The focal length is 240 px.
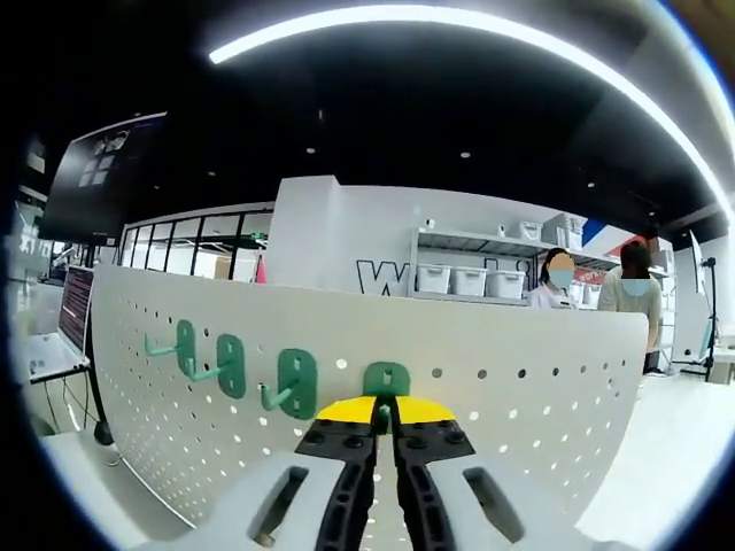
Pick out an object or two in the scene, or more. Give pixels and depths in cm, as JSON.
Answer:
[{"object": "pegboard", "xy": [517, 402], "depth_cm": 11.5}]

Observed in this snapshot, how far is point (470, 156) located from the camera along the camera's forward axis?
7.079ft

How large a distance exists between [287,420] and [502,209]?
3.10 m

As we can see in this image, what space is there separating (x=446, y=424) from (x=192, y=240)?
523.5 centimetres

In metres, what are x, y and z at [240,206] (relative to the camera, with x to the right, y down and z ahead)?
(-2.468, -1.339, 3.599)

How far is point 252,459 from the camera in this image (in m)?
0.12

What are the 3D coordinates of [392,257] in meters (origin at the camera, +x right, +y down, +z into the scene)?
(0.116, -0.273, 2.673)

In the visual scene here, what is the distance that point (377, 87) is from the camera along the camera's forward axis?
150.9 cm

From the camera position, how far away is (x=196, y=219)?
368.4 cm

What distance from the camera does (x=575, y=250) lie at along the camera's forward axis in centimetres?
196.7

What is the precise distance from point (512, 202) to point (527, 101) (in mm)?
1474

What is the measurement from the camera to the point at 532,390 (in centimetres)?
11.5

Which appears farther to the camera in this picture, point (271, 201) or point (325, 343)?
point (271, 201)

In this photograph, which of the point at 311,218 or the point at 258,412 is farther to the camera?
the point at 311,218

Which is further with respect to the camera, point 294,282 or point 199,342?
point 294,282

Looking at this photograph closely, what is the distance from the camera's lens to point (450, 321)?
0.12 m

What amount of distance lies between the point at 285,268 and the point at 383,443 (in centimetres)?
267.7

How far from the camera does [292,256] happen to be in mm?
2577
